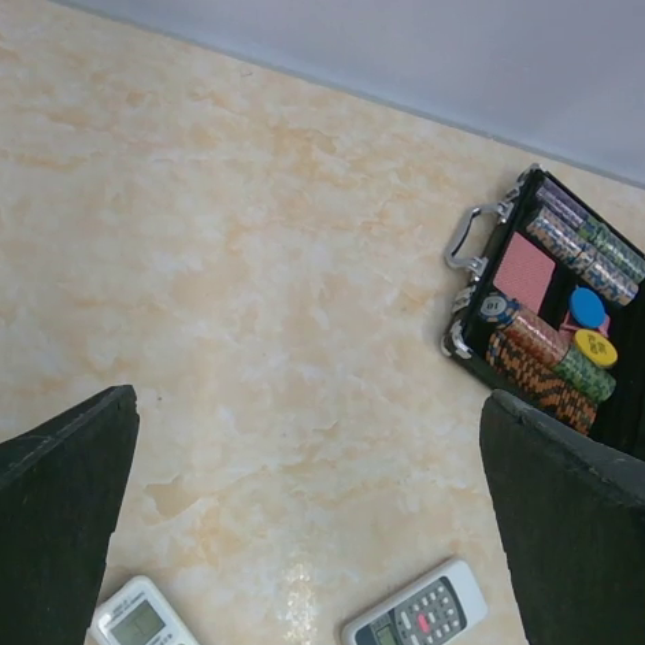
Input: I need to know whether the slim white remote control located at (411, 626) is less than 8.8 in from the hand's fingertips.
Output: Nope
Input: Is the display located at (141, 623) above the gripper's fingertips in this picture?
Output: Nope.
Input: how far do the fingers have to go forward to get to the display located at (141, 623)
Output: It's 0.9 in.
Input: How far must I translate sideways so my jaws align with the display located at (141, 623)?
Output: Should be 4.3 in left.
